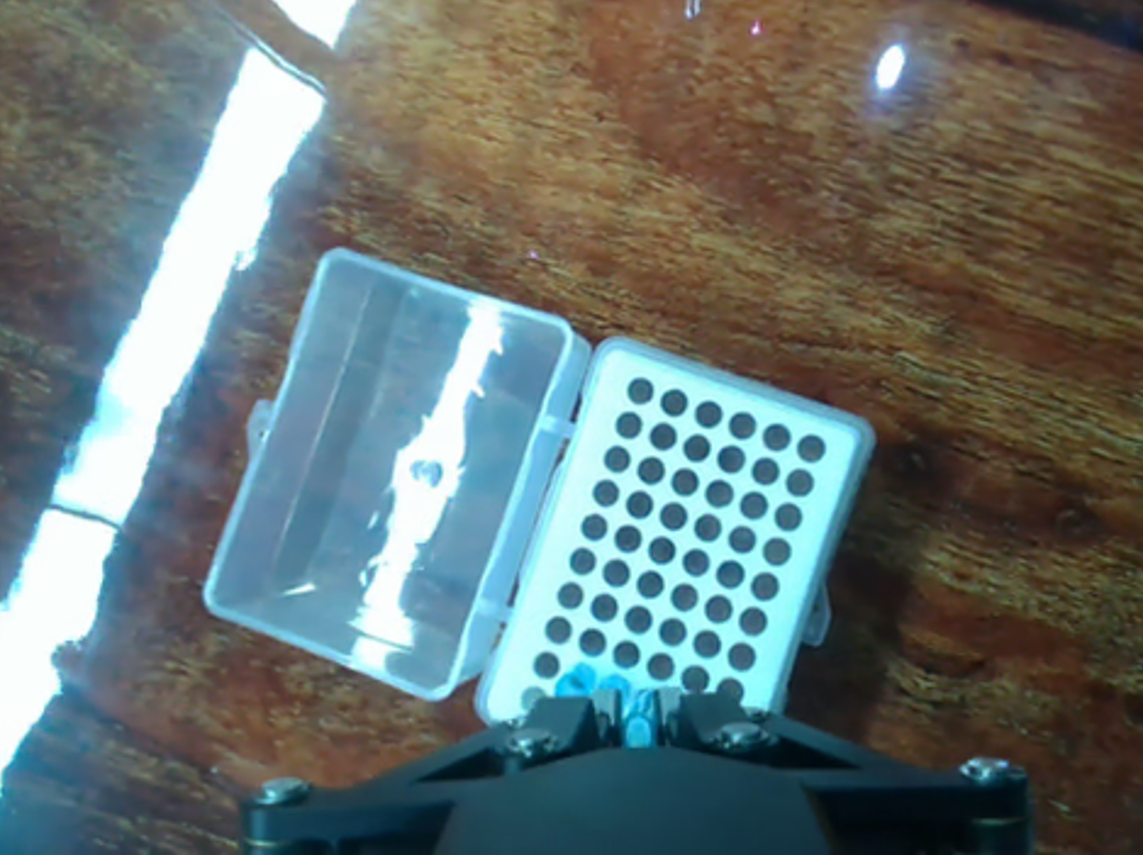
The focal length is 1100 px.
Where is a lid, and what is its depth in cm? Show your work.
Position in the image: (381, 524)
Opposite edges: (334, 659), (462, 290)
Size in pixels = sqrt((462 - 334)**2 + (659 - 290)**2) = 391 px
Physical size ~ 13.2 cm
Depth = focal length * physical size / size in pixels = 1100 * 13.2 / 391 = 37.1 cm
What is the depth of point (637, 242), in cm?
37.9
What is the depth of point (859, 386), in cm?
37.3
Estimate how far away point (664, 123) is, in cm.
38.0
